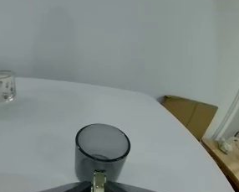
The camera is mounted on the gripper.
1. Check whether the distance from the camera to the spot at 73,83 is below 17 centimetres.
no
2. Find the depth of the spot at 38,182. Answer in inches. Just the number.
3.7
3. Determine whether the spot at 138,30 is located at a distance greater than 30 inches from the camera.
no
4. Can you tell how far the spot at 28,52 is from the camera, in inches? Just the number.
18.3
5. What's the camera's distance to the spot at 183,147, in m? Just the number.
0.224
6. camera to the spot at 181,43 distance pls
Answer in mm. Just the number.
648
